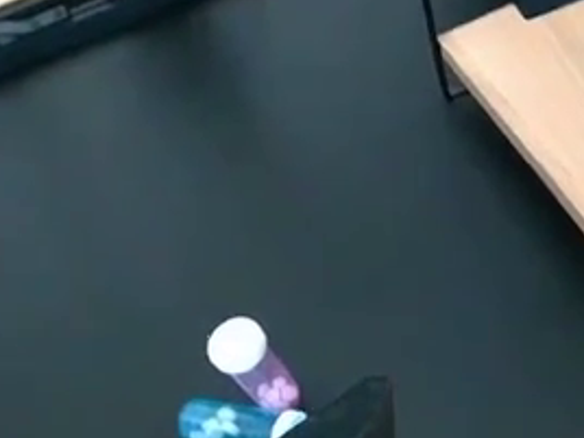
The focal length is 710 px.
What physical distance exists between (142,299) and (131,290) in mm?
11

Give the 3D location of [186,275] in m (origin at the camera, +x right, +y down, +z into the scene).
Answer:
(-0.061, 0.035, 0.452)

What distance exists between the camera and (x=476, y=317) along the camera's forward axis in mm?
365

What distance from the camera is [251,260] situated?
1.452ft

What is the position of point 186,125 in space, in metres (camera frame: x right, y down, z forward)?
(-0.072, -0.066, 0.545)

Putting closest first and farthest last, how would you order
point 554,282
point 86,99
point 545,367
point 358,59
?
point 545,367 → point 554,282 → point 358,59 → point 86,99

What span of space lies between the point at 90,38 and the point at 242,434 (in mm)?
417

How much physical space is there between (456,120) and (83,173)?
266mm

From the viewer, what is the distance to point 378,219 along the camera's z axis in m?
0.431

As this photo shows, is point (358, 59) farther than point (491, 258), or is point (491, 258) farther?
point (358, 59)

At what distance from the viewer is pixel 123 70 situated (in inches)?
24.14

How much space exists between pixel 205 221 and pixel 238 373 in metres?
0.165

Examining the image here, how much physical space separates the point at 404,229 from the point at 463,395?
115 millimetres

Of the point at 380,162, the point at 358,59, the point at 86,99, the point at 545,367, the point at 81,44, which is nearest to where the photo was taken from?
the point at 545,367

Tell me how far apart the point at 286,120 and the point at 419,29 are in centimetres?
12.4

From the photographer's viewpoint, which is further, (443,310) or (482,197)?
(482,197)

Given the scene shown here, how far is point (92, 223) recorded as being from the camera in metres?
0.509

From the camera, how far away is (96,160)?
0.552 meters

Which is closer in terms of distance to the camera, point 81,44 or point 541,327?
point 541,327

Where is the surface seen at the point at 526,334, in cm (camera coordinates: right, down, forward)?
(12.1, 6.0, 34.8)

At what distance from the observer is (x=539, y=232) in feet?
1.262

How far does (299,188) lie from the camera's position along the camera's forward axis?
0.468 meters

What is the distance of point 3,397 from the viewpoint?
1.441 feet
